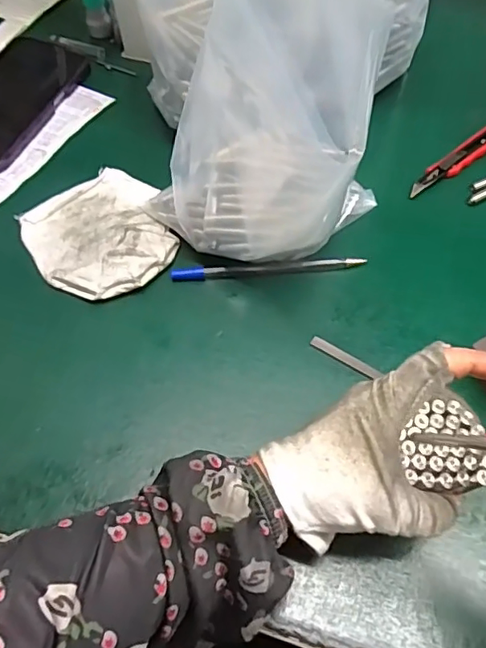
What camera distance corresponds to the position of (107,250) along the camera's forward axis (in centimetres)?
40.5

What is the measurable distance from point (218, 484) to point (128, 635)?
72 mm

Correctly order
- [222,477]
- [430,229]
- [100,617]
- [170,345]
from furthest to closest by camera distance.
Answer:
1. [430,229]
2. [170,345]
3. [222,477]
4. [100,617]

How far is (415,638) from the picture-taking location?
0.281 meters

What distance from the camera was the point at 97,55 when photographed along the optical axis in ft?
1.823

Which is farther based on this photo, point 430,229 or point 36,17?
point 36,17

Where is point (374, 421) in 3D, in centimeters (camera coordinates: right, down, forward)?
(6.5, 4.7, 26.9)

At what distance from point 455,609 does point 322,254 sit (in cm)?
24.1

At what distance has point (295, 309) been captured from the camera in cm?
39.0

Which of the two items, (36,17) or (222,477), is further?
(36,17)

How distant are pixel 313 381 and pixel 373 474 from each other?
0.101 meters

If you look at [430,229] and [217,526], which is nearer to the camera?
[217,526]

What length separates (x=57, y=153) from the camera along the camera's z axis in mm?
482

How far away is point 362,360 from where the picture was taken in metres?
0.363

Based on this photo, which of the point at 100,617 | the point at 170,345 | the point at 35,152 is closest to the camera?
the point at 100,617

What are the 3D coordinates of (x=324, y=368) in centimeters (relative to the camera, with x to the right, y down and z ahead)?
(5.4, 2.9, 36.2)

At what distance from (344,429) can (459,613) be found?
0.377 feet

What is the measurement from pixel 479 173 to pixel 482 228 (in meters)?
0.058

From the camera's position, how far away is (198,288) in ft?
1.329

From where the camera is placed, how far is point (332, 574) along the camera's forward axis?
0.299 meters

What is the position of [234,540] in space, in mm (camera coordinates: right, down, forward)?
(-3, 95, 248)

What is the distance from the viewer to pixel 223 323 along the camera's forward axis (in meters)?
0.387

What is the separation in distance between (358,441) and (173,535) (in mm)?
97
